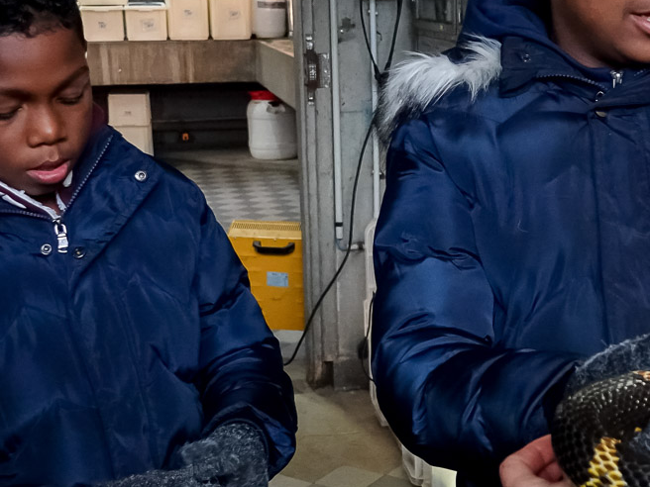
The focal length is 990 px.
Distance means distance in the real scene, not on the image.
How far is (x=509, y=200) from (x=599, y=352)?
0.91 ft

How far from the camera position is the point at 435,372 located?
3.54 ft

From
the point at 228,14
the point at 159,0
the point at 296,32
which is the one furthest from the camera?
the point at 159,0

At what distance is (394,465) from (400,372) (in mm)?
2474

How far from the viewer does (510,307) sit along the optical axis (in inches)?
45.5

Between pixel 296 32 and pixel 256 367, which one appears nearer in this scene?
pixel 256 367

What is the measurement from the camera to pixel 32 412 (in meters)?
1.31

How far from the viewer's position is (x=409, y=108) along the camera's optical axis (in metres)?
1.25

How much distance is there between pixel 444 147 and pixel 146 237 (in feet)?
1.51

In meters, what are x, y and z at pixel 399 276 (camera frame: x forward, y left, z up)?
(1.14, -0.09, -0.04)

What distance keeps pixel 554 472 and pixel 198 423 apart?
59 centimetres

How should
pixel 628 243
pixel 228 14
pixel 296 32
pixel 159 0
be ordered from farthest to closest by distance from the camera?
pixel 159 0 > pixel 228 14 > pixel 296 32 > pixel 628 243

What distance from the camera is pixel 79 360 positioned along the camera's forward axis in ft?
4.37

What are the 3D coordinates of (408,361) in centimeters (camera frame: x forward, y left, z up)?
(110, -10, -13)

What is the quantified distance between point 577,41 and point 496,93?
0.13 m

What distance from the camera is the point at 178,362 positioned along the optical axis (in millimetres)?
1391

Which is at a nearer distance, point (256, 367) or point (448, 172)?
point (448, 172)

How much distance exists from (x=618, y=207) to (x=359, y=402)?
3.05 m

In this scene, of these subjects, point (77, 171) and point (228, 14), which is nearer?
point (77, 171)

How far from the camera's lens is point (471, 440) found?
103 centimetres

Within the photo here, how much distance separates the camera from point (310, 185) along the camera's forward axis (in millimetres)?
4126

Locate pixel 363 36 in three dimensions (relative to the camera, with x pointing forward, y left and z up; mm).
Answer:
(4008, -161, 833)

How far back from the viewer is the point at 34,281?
1333 millimetres
